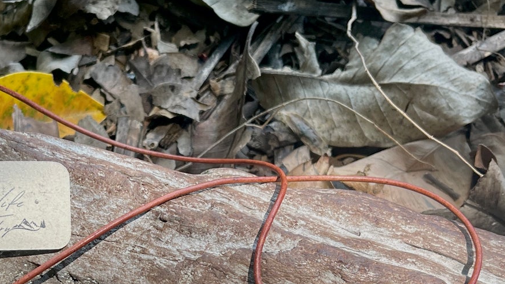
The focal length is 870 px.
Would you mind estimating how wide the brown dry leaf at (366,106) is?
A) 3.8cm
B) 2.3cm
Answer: A
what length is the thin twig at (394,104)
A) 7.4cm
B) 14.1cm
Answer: A
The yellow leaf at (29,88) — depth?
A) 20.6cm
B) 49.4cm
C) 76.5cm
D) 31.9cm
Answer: D
